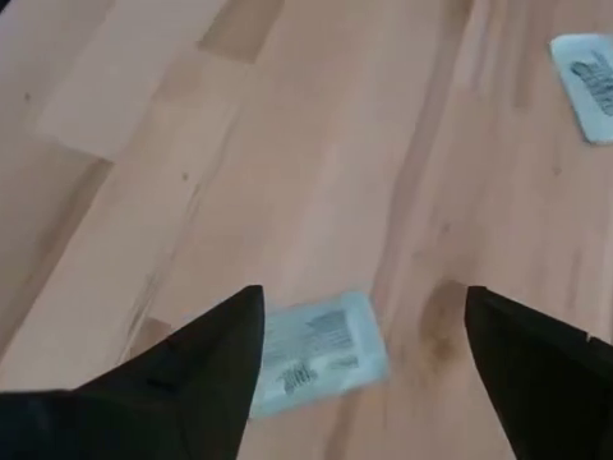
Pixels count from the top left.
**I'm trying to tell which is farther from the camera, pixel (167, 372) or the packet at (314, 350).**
The packet at (314, 350)

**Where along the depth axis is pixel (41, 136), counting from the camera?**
About 18.9 cm

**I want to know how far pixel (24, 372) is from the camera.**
About 15.4 cm

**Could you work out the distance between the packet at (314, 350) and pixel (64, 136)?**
About 14.4 cm

